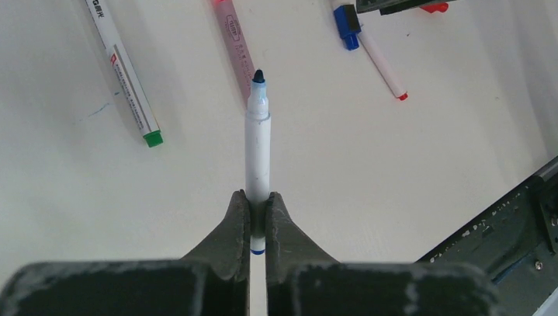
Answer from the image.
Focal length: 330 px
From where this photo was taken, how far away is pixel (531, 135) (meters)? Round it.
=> approx. 0.39 meters
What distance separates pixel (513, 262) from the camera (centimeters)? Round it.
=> approx. 35 centimeters
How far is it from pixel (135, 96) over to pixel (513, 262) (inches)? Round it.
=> approx. 15 inches
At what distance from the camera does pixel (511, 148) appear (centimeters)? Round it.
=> approx. 37 centimeters
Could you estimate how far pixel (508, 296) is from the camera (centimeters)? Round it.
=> approx. 34 centimeters
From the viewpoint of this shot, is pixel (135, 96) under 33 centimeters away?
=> yes
